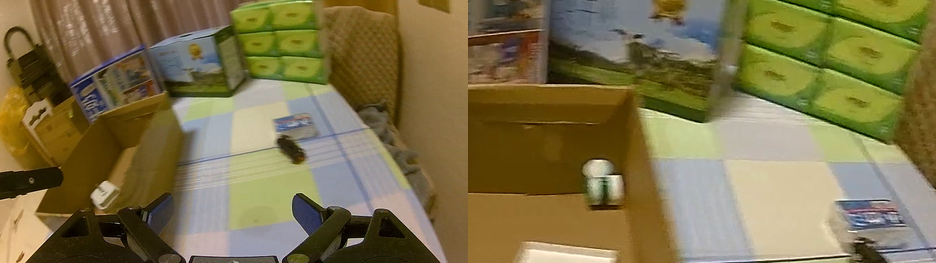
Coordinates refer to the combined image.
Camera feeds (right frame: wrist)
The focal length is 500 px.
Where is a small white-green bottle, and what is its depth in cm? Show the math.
Pixel: (604, 183)
Edges: (600, 158), (606, 208)
Apparent size = √((606 − 600)² + (208 − 158)²) = 50 px
True size ≈ 5.1 cm
Depth = focal length × true size ÷ apparent size = 500 × 5.1 ÷ 50 = 51.0 cm
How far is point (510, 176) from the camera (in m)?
0.495
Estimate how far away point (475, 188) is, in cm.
49.5
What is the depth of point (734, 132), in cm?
68.5
